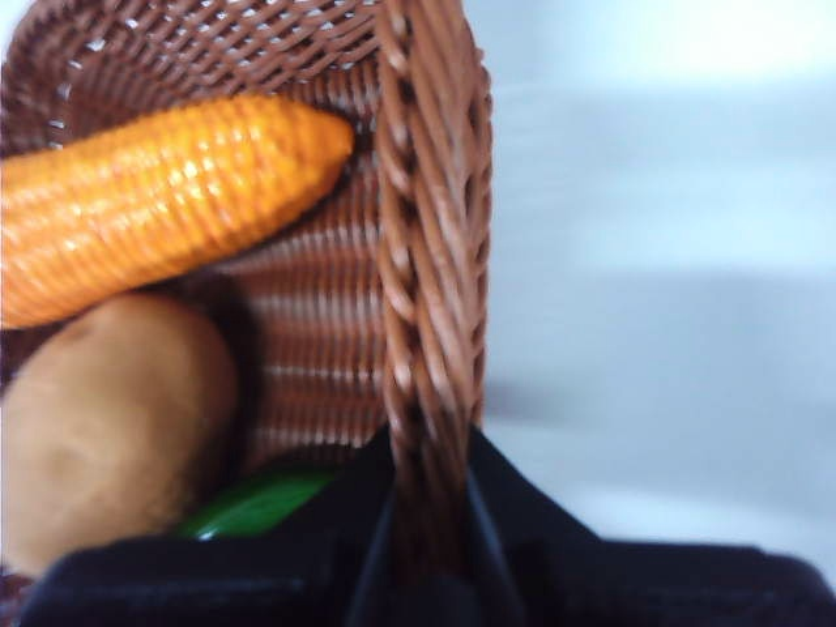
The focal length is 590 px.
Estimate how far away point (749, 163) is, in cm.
18.0
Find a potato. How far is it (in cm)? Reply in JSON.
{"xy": [118, 410], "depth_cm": 16.1}
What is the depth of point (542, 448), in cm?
19.4
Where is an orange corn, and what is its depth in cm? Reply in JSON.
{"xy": [170, 192], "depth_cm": 16.5}
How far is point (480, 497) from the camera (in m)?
0.091
